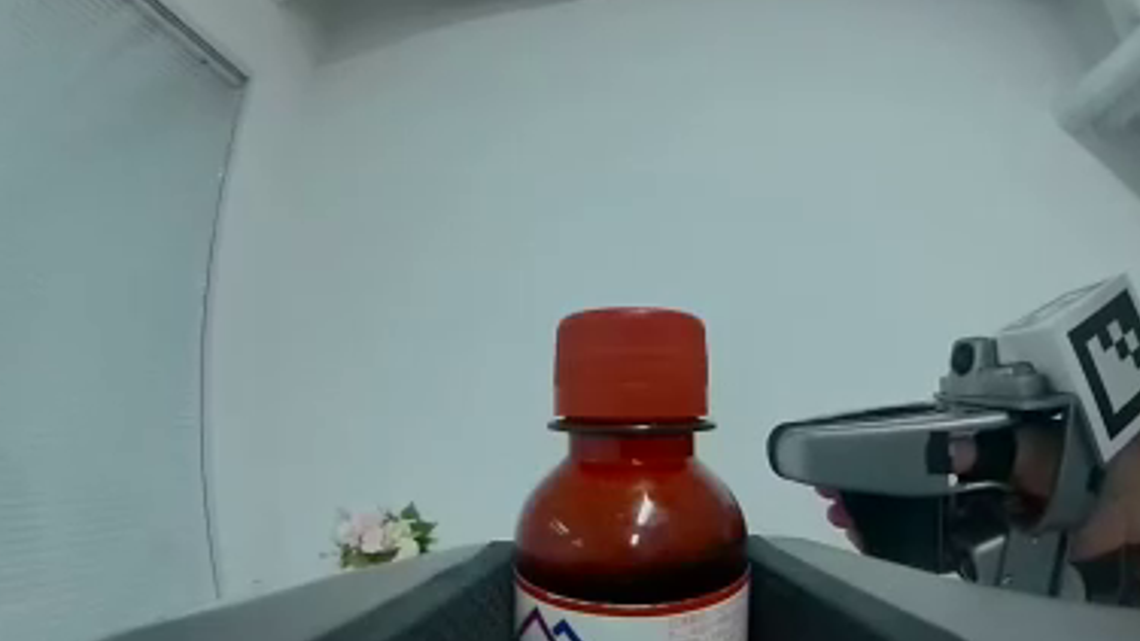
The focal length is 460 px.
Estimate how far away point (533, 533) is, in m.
0.08
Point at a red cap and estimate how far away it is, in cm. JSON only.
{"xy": [633, 356], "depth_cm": 8.5}
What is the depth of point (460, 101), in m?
1.33
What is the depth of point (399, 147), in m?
1.31
